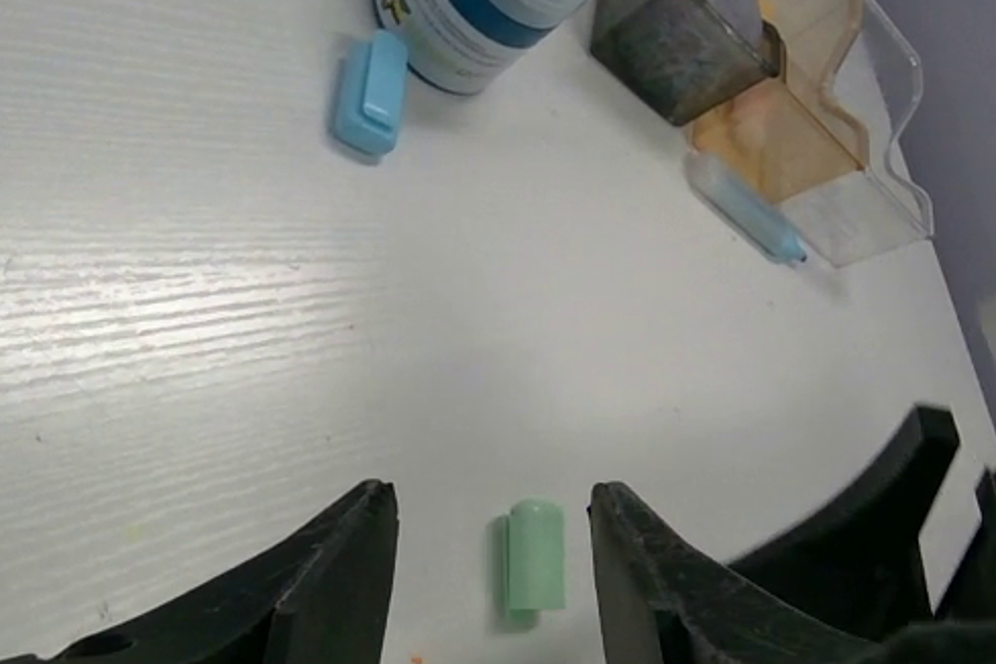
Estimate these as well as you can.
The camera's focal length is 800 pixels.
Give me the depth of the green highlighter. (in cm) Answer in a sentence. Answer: The green highlighter appears at a camera distance of 29.0 cm.
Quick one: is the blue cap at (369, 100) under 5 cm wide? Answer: Yes.
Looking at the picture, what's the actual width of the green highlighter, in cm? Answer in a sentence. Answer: In reality, the green highlighter is 2.1 cm wide.
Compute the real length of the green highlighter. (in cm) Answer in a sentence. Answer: Physically, the green highlighter is about 3.9 cm in length.
